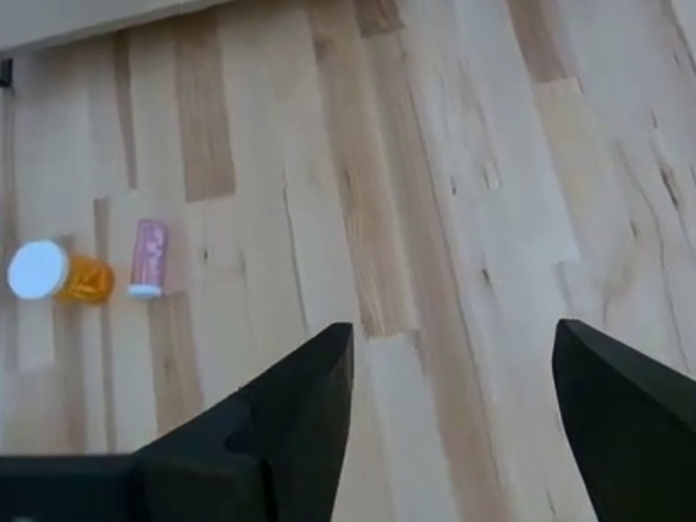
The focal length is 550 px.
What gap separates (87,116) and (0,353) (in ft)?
0.734

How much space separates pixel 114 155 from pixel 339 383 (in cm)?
48.9

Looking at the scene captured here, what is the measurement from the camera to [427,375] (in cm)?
41.1

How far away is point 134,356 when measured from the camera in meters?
0.470

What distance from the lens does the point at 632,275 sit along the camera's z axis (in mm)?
391

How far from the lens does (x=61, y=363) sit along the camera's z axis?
1.588 feet

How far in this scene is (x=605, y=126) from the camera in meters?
0.419

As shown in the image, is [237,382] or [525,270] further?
[237,382]

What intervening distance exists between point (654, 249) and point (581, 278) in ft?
0.193

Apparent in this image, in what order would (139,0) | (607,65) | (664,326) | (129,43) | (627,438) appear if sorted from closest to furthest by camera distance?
(627,438) → (664,326) → (607,65) → (139,0) → (129,43)

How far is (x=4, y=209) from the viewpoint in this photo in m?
0.532

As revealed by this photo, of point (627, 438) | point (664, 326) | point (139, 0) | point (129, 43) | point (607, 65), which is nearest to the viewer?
point (627, 438)

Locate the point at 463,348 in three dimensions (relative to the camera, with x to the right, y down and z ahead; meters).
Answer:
(0.088, 0.066, 0.409)

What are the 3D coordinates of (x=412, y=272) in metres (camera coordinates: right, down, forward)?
(0.052, 0.009, 0.431)

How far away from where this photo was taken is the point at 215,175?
0.490m

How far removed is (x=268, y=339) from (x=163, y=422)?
0.106m

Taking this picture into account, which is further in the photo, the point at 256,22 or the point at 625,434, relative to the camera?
the point at 256,22

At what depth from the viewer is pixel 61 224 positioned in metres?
0.514

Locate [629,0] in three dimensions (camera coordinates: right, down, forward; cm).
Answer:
(23.7, -22.0, 43.6)

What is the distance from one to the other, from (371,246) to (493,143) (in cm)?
13.1

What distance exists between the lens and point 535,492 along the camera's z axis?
14.81 inches

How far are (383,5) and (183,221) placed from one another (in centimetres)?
26.0

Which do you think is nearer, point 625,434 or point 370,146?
point 625,434
